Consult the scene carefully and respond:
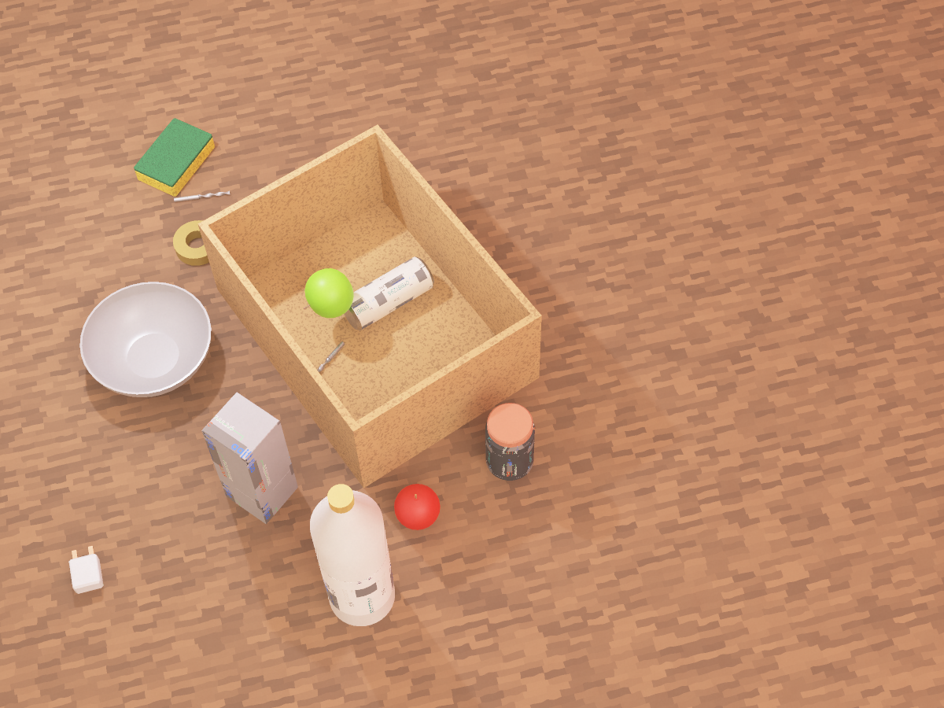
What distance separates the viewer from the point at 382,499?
207.9 centimetres

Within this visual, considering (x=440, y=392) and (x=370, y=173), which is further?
(x=370, y=173)

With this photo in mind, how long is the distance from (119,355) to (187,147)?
1.199 feet

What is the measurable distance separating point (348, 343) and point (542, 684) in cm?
57.8

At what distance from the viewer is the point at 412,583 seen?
6.615 feet

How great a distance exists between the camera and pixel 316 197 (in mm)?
2216

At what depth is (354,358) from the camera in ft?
7.181

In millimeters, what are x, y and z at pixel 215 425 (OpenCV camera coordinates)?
(-324, 90, 1916)

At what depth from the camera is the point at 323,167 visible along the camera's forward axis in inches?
85.50

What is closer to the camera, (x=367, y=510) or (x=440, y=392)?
(x=367, y=510)

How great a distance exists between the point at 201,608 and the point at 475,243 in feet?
2.015

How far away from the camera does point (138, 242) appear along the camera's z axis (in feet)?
7.549

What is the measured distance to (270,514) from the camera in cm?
205.6

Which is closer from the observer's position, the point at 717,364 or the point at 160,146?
the point at 717,364

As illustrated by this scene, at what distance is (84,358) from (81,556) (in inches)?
11.15

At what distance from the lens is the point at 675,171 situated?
235.1cm

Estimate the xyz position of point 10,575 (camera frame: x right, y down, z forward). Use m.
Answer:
(-0.619, 0.297, 2.032)
